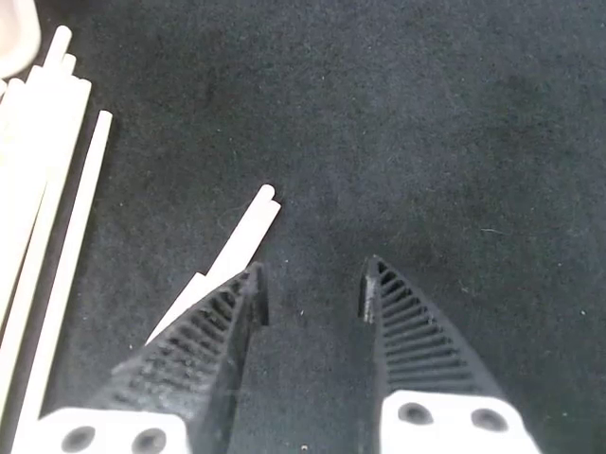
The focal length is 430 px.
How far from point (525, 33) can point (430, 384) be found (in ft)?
0.526

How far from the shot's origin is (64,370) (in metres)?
0.160

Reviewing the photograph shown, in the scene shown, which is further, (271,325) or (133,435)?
(271,325)

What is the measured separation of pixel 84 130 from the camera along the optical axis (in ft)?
0.579

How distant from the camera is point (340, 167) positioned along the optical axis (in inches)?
6.75

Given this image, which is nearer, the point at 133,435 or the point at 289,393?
the point at 133,435

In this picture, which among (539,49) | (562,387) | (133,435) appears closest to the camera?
(133,435)

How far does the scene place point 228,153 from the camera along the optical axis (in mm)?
174

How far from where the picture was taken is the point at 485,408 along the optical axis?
0.079m

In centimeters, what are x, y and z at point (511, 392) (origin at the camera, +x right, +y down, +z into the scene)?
(7.6, 6.1, 15.4)

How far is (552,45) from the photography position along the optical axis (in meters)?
0.179

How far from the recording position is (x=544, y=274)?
0.530ft

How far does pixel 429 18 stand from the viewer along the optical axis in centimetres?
18.3

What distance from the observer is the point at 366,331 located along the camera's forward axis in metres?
0.160

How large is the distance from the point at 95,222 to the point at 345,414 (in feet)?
0.392

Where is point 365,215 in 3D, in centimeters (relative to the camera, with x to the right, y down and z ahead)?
(2.7, -0.2, 16.8)

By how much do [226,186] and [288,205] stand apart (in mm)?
26

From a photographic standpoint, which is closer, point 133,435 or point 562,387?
point 133,435

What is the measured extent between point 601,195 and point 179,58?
17.8 cm

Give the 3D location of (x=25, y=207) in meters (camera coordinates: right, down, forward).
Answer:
(-0.105, -0.005, 0.166)

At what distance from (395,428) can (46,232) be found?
149mm

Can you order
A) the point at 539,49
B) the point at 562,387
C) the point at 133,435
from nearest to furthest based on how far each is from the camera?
the point at 133,435 → the point at 562,387 → the point at 539,49

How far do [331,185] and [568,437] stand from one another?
12.3 centimetres
